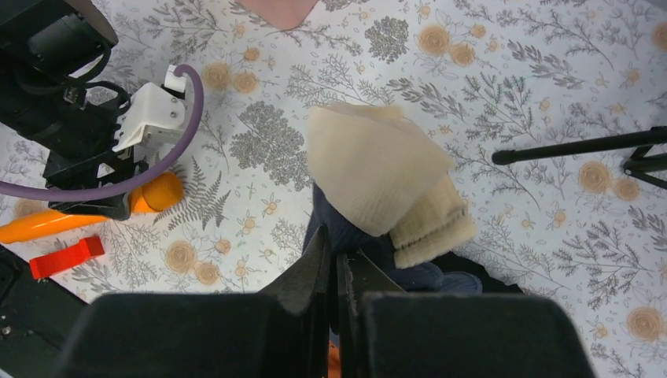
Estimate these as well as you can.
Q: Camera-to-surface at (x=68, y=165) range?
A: 12.5 inches
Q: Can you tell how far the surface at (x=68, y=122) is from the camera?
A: 11.6 inches
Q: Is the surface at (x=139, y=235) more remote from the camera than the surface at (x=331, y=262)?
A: Yes
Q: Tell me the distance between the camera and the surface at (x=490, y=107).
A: 16.9 inches
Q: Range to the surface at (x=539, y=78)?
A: 16.9 inches
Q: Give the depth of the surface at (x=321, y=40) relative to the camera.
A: 17.5 inches
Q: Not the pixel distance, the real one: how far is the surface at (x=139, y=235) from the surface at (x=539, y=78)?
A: 21.7 inches
